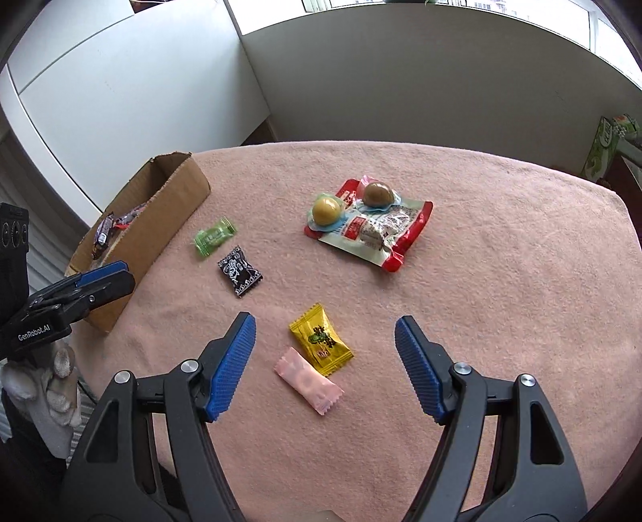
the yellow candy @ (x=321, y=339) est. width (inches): 1.0
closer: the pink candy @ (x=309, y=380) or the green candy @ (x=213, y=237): pink candy
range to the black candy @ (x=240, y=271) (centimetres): 21.2
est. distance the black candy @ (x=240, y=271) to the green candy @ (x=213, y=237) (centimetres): 6.5
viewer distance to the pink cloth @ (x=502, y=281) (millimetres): 154
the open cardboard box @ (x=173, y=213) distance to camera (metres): 0.269
